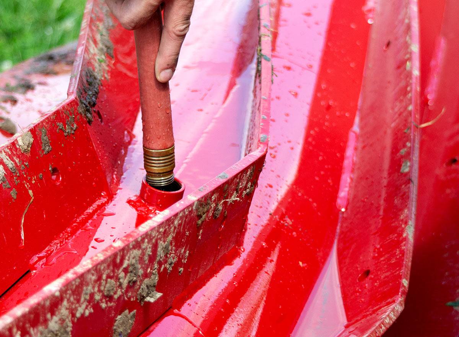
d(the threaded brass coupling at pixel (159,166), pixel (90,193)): 3.0in.
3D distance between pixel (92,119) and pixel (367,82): 13.4in.
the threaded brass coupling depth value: 23.6in.
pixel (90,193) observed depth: 24.8in.
